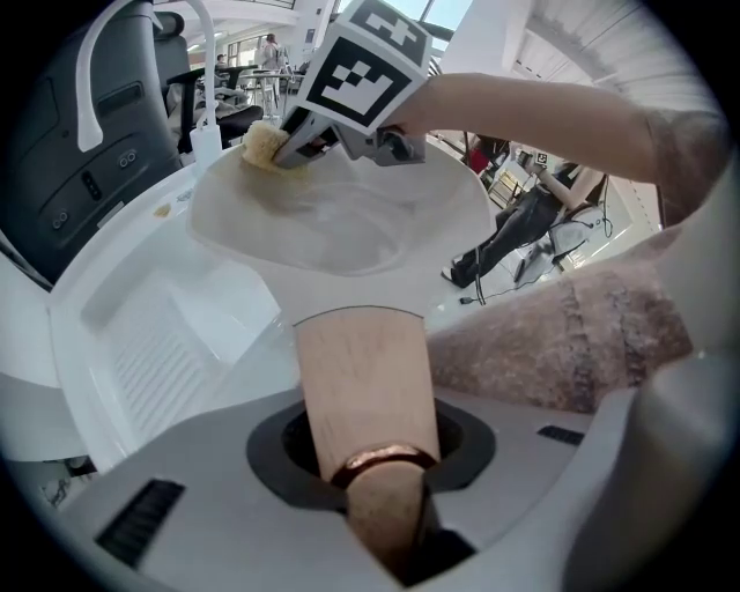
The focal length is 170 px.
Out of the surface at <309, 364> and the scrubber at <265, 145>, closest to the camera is the surface at <309, 364>.
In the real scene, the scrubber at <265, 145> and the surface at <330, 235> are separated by 13.5 cm, point to point.
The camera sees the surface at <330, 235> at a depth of 21.4 cm.
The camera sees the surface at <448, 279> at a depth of 150.4 cm.
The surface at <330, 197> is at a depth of 22.7 cm.
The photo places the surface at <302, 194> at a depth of 21.2 cm.
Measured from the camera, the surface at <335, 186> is 23.2 cm away.
